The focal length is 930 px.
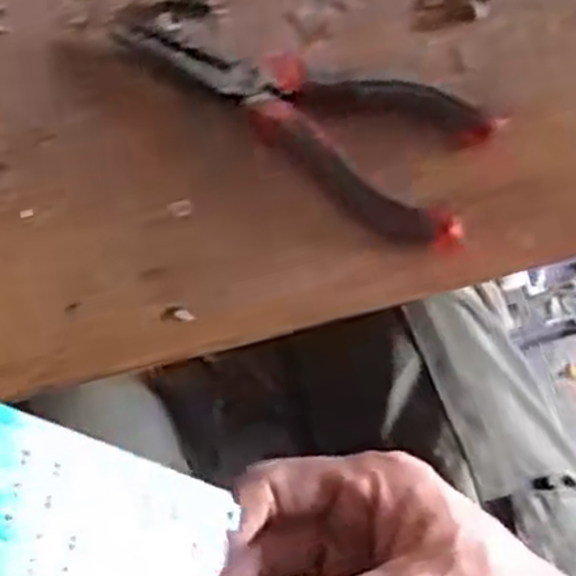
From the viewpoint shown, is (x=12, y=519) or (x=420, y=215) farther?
(x=420, y=215)

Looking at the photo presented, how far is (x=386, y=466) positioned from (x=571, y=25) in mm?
200

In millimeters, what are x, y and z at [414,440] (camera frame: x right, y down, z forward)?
(63, 77, 480)

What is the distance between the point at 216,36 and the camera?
14.67 inches

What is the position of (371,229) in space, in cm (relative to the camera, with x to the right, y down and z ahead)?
(3.1, -2.2, 35.0)

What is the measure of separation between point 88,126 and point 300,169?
86 mm

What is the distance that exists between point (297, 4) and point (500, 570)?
0.230 m

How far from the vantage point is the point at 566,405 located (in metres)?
1.075

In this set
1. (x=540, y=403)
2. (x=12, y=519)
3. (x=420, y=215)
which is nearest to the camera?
(x=12, y=519)

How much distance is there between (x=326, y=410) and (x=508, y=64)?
216mm

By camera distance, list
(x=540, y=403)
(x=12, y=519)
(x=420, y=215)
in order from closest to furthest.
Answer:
(x=12, y=519), (x=420, y=215), (x=540, y=403)

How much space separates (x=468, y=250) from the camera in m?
0.352

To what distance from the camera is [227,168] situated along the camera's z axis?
0.356 m

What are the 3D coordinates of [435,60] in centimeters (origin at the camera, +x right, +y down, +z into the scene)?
(5.9, -9.1, 37.5)

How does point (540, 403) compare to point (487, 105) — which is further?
point (540, 403)

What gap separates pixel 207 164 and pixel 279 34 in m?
0.065

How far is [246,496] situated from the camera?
0.307 metres

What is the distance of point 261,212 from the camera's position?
35.3 cm

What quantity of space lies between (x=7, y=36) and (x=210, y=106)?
0.298 feet

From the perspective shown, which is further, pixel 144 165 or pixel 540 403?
pixel 540 403

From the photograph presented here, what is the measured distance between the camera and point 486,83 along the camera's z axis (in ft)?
1.210

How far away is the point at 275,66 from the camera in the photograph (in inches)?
14.32

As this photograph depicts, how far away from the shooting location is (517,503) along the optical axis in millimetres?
465
